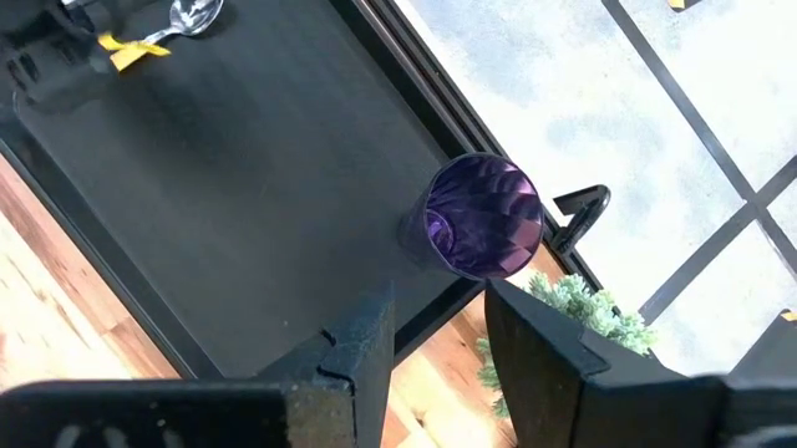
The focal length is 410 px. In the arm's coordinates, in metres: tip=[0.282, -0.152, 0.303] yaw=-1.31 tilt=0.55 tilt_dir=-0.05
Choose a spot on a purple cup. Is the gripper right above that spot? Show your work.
Purple cup: at (471, 224)
Spot straight below the gripper: (360, 292)
Offset right in the image ≈ 0.103 m
Offset up in the image ≈ 0.066 m
Image right, in the arm's axes = (cos(yaw), sin(yaw)) = (cos(-1.31), sin(-1.31)) = (0.258, -0.966)
Image up, in the arm's axes = (-sin(yaw), cos(yaw)) = (0.966, 0.258)
Move = offset right × image right + offset up × image up = 0.103 × (0.258, -0.966) + 0.066 × (0.966, 0.258) = (0.090, -0.082) m
Goal = tip + move = (0.282, -0.152) + (0.090, -0.082) = (0.372, -0.234) m
Distance to move = √(0.090² + (-0.082)²) = 0.122 m
Lined up (within 0.02 m)? 0.122 ≥ 0.02, so no
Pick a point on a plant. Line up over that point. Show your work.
Plant: at (588, 306)
Spot straight below the gripper: (360, 292)
Offset right in the image ≈ 0.190 m
Offset up in the image ≈ -0.012 m
Image right, in the arm's axes = (cos(yaw), sin(yaw)) = (cos(-1.31), sin(-1.31)) = (0.258, -0.966)
Image up, in the arm's axes = (-sin(yaw), cos(yaw)) = (0.966, 0.258)
Move = offset right × image right + offset up × image up = 0.190 × (0.258, -0.966) + (-0.012) × (0.966, 0.258) = (0.037, -0.187) m
Goal = tip + move = (0.282, -0.152) + (0.037, -0.187) = (0.319, -0.339) m
Distance to move = √(0.037² + (-0.187)²) = 0.191 m
Lined up already (within 0.02 m)? 0.191 ≥ 0.02, so no
